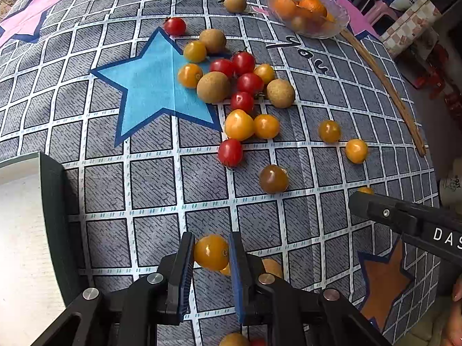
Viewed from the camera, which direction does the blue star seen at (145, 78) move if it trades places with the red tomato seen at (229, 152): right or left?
Right

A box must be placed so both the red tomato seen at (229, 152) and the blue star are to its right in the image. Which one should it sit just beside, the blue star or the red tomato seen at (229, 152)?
The blue star

